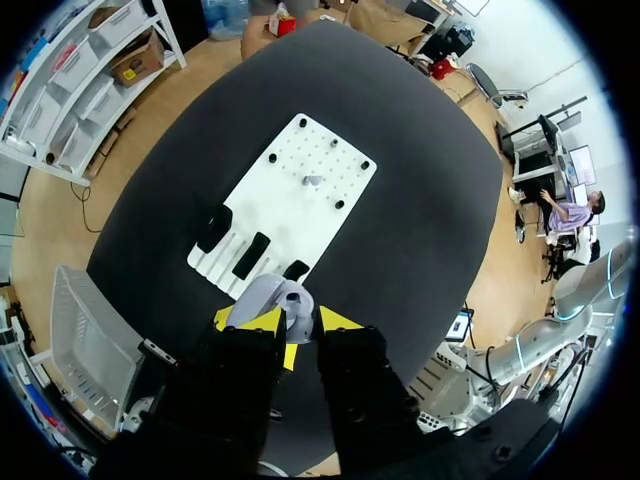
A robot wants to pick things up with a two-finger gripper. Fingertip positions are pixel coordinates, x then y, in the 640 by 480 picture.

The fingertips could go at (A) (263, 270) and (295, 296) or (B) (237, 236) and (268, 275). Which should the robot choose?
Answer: B

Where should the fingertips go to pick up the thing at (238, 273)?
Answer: [[240, 246], [265, 265]]

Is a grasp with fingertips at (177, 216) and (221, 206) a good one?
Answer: No

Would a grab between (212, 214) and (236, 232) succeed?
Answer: Yes

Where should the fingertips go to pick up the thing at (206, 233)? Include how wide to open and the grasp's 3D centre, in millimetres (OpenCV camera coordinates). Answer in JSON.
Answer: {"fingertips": [[206, 220], [232, 241]], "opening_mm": 49, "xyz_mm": [-123, -3, 275]}

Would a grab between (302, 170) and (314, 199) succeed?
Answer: Yes

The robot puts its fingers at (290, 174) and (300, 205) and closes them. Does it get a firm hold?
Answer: No

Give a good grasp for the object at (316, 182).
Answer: [[309, 196], [312, 173]]

